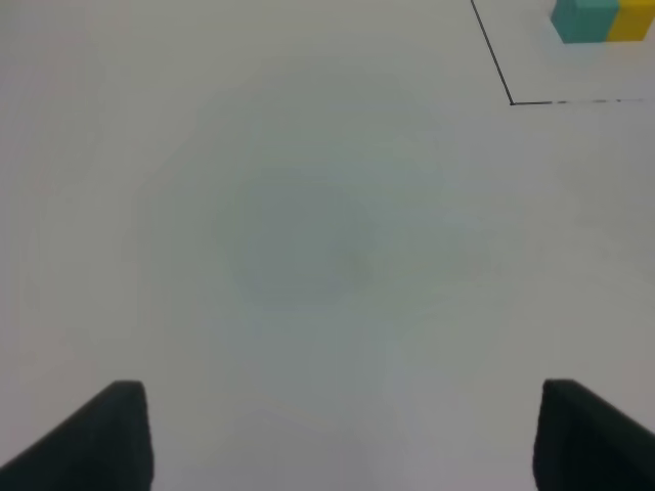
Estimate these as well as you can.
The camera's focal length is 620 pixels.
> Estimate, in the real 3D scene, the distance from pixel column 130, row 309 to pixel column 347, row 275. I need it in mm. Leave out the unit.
141
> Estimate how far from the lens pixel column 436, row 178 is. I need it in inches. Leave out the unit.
19
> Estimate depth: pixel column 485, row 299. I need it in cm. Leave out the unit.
41
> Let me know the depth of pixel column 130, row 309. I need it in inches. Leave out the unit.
16
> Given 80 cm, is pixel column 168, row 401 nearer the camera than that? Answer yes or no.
yes
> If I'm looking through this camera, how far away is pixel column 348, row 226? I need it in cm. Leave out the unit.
44
